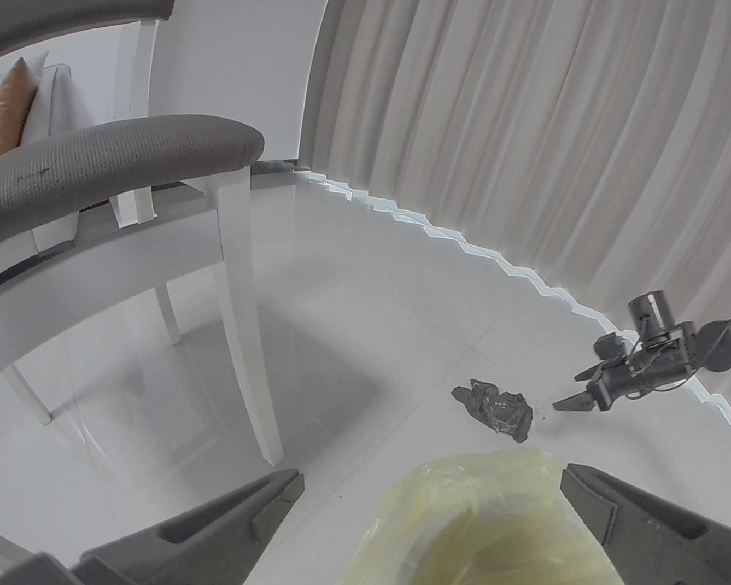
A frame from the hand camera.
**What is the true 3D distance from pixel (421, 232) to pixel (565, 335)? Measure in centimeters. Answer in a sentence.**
I'd say 84.1 cm.

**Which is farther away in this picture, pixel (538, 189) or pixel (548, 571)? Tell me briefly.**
Pixel (538, 189), by depth.

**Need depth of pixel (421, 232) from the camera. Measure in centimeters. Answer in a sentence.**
It's roughly 140.7 cm from the lens.

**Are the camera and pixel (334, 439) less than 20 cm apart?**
nope

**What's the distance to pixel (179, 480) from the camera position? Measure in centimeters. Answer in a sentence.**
It's roughly 35.3 cm from the lens.

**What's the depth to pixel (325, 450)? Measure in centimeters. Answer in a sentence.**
I'd say 43.6 cm.

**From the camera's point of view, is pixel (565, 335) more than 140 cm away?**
nope

